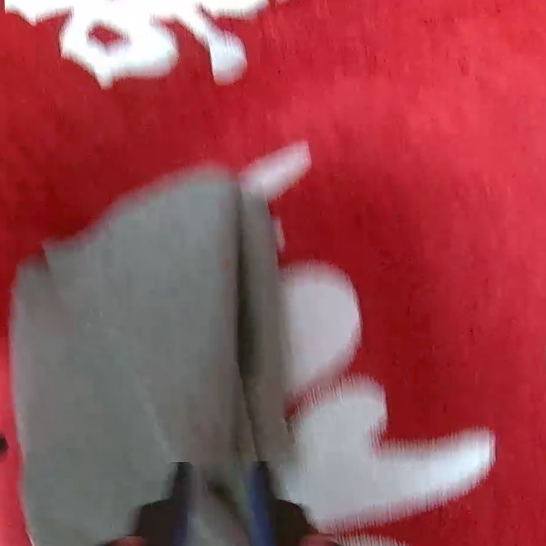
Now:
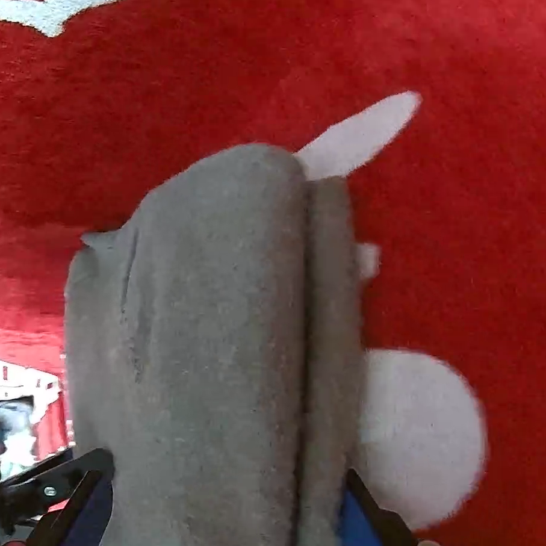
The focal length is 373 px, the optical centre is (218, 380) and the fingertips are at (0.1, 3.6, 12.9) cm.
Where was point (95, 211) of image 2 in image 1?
[65, 222]
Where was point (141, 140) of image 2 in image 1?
[120, 172]
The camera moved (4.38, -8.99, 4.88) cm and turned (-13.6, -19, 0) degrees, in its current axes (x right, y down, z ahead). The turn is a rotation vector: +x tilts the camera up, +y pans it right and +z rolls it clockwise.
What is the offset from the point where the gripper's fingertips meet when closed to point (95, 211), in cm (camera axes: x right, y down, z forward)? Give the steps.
In image 1: (65, 222)
Lens distortion: too large to triangulate
Depth ≈ 22.4 cm
Right of the camera ≈ -8.3 cm
Down from the camera ≈ -11.4 cm
Offset = (right, down, depth) − fingertips = (-8.3, -11.4, 22.4) − (0.1, 3.6, 12.9) = (-8.4, -15.0, 9.5) cm
Is that point where the fingertips would close? no
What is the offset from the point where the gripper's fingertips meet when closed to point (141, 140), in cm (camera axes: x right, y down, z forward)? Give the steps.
In image 1: (120, 172)
Lens distortion: too large to triangulate
Depth ≈ 17.1 cm
Right of the camera ≈ -4.3 cm
Down from the camera ≈ -13.2 cm
Offset = (right, down, depth) − fingertips = (-4.3, -13.2, 17.1) − (0.1, 3.6, 12.9) = (-4.4, -16.8, 4.2) cm
Is that point where the fingertips would close? no
